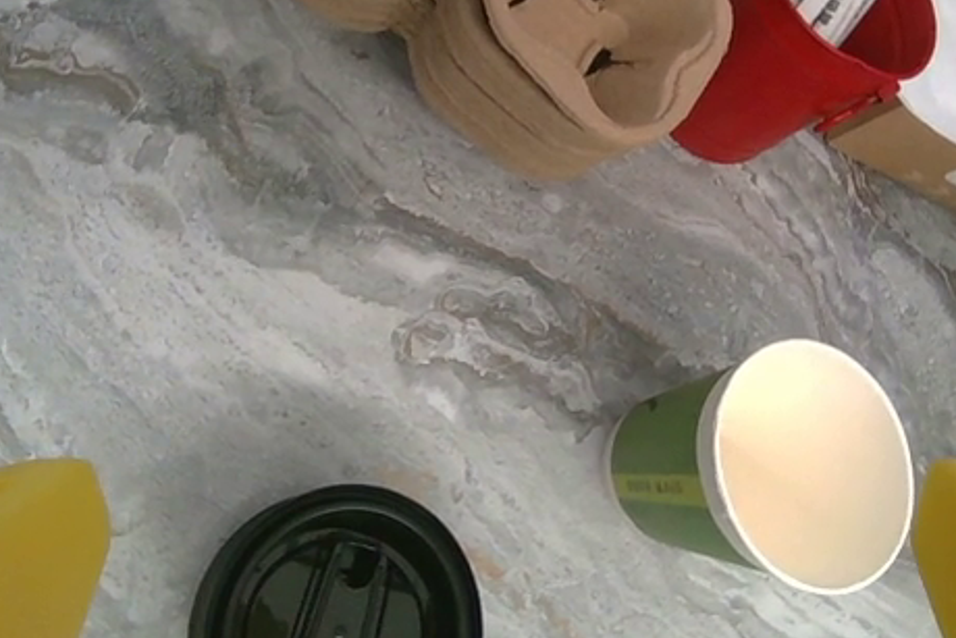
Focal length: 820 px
For the black lid to get to the green cup, it must be dragged across the image to the right.
The black lid is the target; the vertical direction the green cup needs to travel in the image is down.
